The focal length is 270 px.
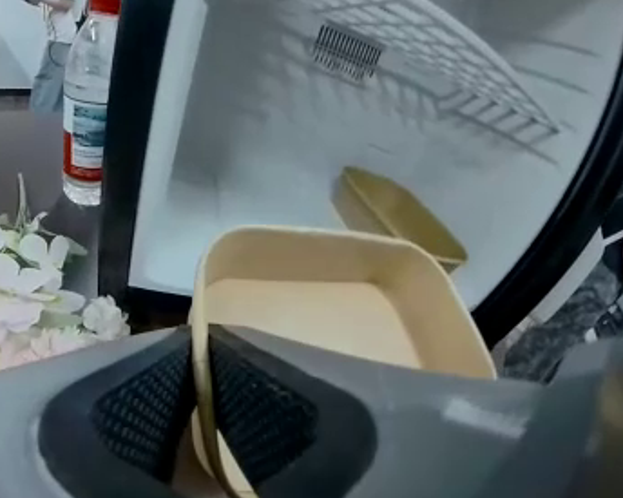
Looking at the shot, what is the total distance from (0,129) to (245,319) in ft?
1.62

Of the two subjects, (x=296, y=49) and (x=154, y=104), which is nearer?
(x=154, y=104)

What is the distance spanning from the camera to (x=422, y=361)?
0.662 ft

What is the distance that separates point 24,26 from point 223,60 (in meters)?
3.07

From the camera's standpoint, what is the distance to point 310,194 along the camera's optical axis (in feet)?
1.21

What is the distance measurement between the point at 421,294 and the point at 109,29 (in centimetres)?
33.0

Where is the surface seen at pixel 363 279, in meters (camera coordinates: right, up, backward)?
(0.034, -0.021, -0.195)

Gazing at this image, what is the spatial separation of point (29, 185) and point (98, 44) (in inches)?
7.64

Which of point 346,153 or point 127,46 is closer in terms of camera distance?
point 127,46

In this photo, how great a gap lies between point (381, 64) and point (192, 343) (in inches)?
14.86

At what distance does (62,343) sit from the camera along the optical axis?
106 mm

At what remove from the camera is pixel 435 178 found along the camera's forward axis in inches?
15.98

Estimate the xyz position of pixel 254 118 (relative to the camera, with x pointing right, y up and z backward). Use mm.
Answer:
(-62, 158, -306)

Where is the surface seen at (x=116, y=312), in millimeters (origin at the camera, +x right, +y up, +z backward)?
(-122, -48, -150)

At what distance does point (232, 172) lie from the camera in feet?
1.04

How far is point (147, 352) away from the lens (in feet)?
0.26

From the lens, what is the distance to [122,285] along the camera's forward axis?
15.4cm

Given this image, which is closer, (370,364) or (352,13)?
(370,364)

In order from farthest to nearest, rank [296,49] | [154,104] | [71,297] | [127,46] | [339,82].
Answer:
1. [339,82]
2. [296,49]
3. [71,297]
4. [154,104]
5. [127,46]

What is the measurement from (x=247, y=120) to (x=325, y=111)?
10.3cm

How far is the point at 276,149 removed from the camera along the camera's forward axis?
0.34 meters

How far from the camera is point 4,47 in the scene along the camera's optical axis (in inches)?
38.27

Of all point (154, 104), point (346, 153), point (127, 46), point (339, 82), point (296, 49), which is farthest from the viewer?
point (346, 153)
